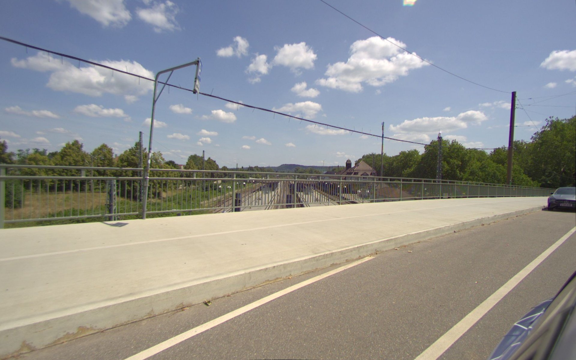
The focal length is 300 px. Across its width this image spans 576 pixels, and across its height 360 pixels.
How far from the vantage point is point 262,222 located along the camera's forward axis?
752cm

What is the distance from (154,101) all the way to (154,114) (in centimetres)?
32

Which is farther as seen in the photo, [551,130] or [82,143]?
[82,143]

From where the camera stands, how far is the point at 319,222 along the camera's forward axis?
7777 millimetres

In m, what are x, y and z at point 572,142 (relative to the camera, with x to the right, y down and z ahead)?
(63.22, -7.32, 65.39)

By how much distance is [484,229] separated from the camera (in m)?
9.32

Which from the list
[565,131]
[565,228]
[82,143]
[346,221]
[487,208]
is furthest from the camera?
[82,143]

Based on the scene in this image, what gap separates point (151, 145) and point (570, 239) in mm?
11055

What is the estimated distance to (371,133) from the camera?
1478 cm

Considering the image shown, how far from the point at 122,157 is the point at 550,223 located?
72.3 m

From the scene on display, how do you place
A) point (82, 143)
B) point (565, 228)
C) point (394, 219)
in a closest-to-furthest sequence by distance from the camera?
point (394, 219) < point (565, 228) < point (82, 143)

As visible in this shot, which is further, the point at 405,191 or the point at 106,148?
the point at 106,148

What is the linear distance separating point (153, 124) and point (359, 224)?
19.1 ft

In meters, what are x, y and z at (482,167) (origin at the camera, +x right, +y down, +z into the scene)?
(32.58, -1.40, 49.01)

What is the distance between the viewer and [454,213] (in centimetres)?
1079

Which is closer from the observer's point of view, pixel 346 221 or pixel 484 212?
pixel 346 221

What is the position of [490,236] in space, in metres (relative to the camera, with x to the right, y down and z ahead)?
(5.58, 1.55, 8.06)

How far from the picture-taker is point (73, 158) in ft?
221

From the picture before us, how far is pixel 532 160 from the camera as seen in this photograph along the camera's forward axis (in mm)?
69616

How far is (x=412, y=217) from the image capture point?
9.42m

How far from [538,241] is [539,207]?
1276 cm

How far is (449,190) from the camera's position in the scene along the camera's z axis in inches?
789

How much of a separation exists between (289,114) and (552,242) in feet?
27.6
